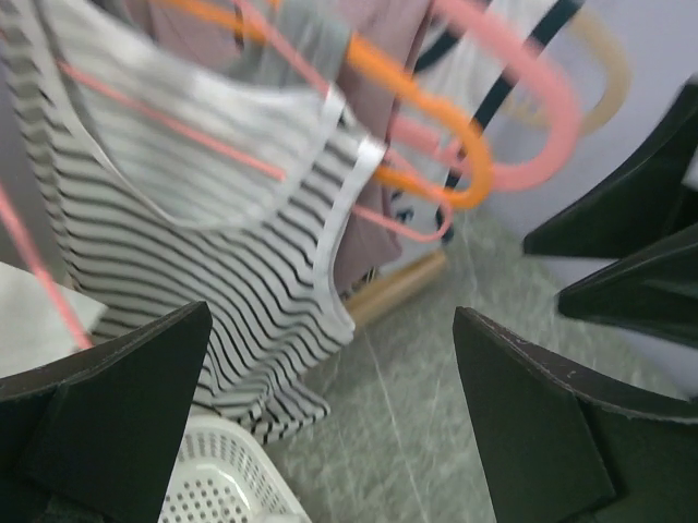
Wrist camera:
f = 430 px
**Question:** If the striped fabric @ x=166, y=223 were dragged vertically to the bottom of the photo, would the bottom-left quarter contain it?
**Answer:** Yes

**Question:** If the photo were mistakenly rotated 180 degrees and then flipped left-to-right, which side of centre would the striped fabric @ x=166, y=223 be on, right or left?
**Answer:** Left

